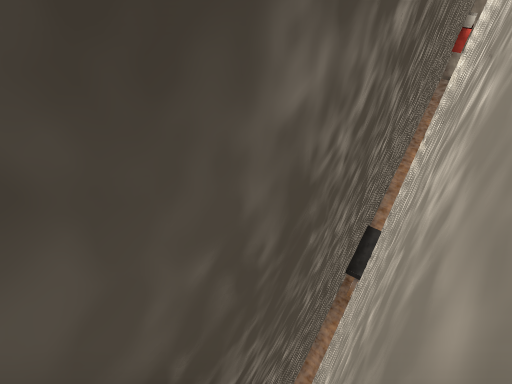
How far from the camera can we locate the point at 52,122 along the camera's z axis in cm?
6.6

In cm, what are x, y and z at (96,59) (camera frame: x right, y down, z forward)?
(-3.7, -3.0, 6.8)

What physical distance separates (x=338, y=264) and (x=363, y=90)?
2.848ft

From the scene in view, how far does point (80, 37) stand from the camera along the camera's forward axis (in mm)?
64

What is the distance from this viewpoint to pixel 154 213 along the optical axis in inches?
4.20

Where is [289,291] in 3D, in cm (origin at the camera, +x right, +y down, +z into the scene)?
(4.7, 13.9, 41.5)

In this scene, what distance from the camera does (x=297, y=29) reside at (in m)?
0.142

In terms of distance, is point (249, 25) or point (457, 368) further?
point (249, 25)

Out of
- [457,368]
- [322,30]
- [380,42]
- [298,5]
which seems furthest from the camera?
[380,42]

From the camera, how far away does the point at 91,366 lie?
11.1cm

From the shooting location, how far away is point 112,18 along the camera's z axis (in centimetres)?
6.8

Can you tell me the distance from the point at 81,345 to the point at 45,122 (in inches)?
3.08

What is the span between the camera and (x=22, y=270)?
0.240ft

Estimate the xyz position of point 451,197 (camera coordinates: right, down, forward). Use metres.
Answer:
(0.122, 0.003, 0.186)

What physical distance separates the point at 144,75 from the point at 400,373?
0.145 metres

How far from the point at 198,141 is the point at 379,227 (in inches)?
109.97

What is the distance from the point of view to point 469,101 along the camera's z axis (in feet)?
1.106

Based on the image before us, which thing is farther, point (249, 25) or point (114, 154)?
point (249, 25)

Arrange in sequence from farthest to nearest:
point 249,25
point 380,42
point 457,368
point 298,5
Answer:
1. point 380,42
2. point 298,5
3. point 249,25
4. point 457,368

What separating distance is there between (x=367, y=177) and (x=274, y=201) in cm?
57.0

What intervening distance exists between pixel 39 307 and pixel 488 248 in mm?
132

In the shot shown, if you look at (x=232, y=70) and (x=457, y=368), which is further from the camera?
(x=232, y=70)

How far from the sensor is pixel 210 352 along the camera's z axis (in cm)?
22.4
